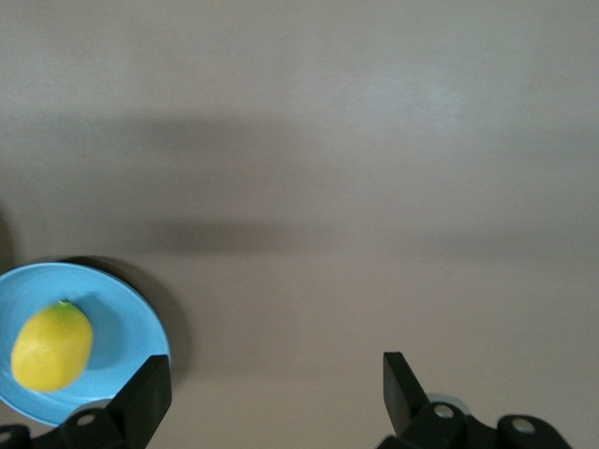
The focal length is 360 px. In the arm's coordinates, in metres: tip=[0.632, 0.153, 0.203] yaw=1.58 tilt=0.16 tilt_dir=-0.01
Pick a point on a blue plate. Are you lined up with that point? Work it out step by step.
Blue plate: at (129, 334)
Spot straight below the gripper: (289, 227)
Error right in the picture ≈ -0.173 m
Error up in the picture ≈ -0.111 m
Picture right, in the arm's axes = (cos(yaw), sin(yaw)) = (cos(1.58), sin(1.58)) = (-0.009, 1.000)
Picture up, in the arm's axes = (-sin(yaw), cos(yaw)) = (-1.000, -0.009)
Move = error right × picture right + error up × picture up = -0.173 × (-0.009, 1.000) + (-0.111) × (-1.000, -0.009) = (0.113, -0.172) m
New position = tip + move = (0.632, 0.153) + (0.113, -0.172) = (0.745, -0.019) m
Length of the move = √(0.113² + (-0.172)²) = 0.206 m
Lined up (within 0.02 m)? 0.206 ≥ 0.02, so no
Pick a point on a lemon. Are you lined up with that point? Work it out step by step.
Lemon: at (52, 346)
Spot straight below the gripper: (289, 227)
Error right in the picture ≈ -0.218 m
Error up in the picture ≈ -0.091 m
Picture right, in the arm's axes = (cos(yaw), sin(yaw)) = (cos(1.58), sin(1.58)) = (-0.009, 1.000)
Picture up, in the arm's axes = (-sin(yaw), cos(yaw)) = (-1.000, -0.009)
Move = error right × picture right + error up × picture up = -0.218 × (-0.009, 1.000) + (-0.091) × (-1.000, -0.009) = (0.093, -0.217) m
New position = tip + move = (0.632, 0.153) + (0.093, -0.217) = (0.725, -0.064) m
Length of the move = √(0.093² + (-0.217)²) = 0.236 m
Lined up (within 0.02 m)? 0.236 ≥ 0.02, so no
